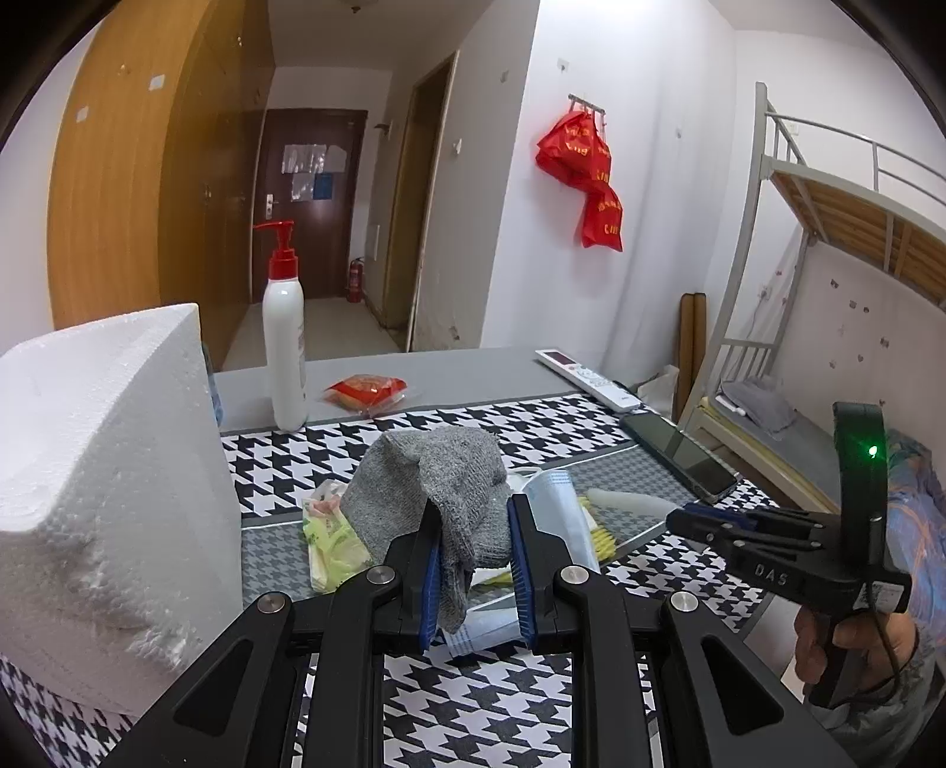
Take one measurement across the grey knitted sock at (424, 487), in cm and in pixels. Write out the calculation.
Real span ≈ 5.2 cm
Endpoints: (384, 432), (484, 569)
Span in the image = √((484 - 384)² + (569 - 432)²) = 170 px
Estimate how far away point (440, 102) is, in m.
1.90
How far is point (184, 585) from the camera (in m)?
0.10
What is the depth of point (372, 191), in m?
3.04
